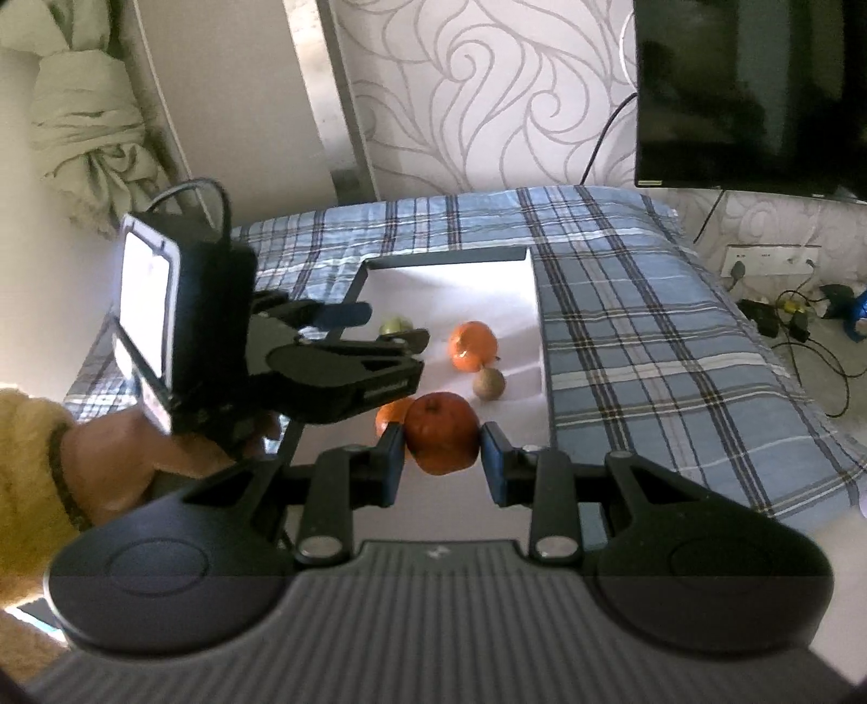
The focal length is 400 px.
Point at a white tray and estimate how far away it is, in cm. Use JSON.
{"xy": [453, 507], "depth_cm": 23.7}
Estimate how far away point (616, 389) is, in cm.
28.4
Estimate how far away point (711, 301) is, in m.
0.342
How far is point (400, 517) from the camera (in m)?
0.237
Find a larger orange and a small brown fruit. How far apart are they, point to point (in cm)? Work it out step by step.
Larger orange: at (471, 343), depth ≈ 30.1 cm
Small brown fruit: at (489, 384), depth ≈ 28.4 cm
Offset in the image plane ≈ 3.1 cm
Depth offset = 30.1 − 28.4 = 1.7 cm
Distance = √(offset in the image plane² + depth offset²) = √(3.1² + 1.7²) = 3.5 cm
